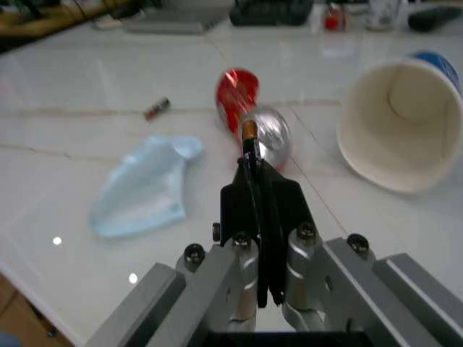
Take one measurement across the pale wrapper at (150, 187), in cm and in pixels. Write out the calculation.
Actual size ≈ 8.3 cm
Opposite edges: (109, 175), (183, 197)
Size in pixels = √((183 − 109)² + (197 − 175)²) = 77 px
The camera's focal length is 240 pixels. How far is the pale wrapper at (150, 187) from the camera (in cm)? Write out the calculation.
Depth = focal length × actual size ÷ size in pixels = 240 × 8.3 ÷ 77 = 25.9 cm
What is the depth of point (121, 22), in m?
0.846
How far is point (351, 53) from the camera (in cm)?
43.1
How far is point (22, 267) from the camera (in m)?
0.210
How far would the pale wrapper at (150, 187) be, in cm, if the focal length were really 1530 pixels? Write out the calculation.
Depth = focal length × actual size ÷ size in pixels = 1530 × 8.3 ÷ 77 = 164.9 cm
